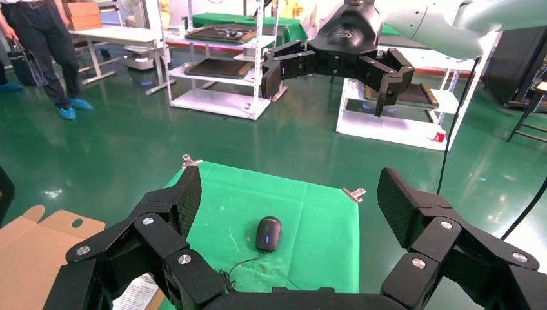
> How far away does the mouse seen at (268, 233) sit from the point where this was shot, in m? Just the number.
0.688
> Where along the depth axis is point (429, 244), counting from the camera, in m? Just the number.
0.094
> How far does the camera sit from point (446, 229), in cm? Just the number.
10.1
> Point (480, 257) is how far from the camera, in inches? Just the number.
3.8
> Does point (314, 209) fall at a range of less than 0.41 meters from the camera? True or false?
false
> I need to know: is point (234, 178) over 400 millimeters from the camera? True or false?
true
